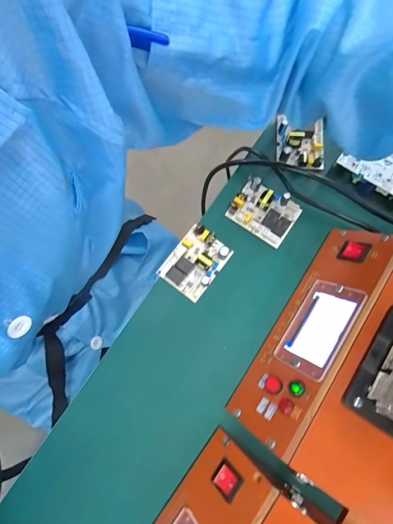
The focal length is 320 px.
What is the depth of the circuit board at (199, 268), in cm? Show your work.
Edge pixels: (214, 234), (173, 286)
Real size: about 8.2 cm
Size in pixels = sqrt((214 - 173)^2 + (286 - 234)^2) = 66 px
Distance = focal length * real size / size in pixels = 320 * 8.2 / 66 = 39.8 cm
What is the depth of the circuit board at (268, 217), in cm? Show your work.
Edge pixels: (238, 192), (291, 227)
Real size: about 8.2 cm
Size in pixels = sqrt((291 - 238)^2 + (227 - 192)^2) = 64 px
Distance = focal length * real size / size in pixels = 320 * 8.2 / 64 = 41.0 cm
